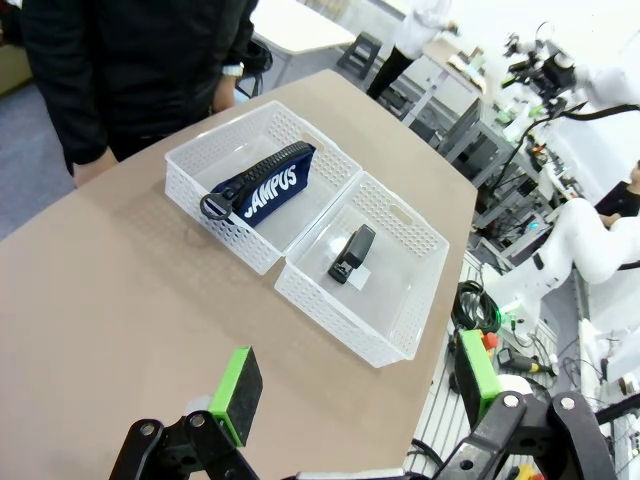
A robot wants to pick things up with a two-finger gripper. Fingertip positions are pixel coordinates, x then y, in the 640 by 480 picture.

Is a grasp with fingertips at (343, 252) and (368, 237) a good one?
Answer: No

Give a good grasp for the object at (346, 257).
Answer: [[326, 245], [372, 262]]

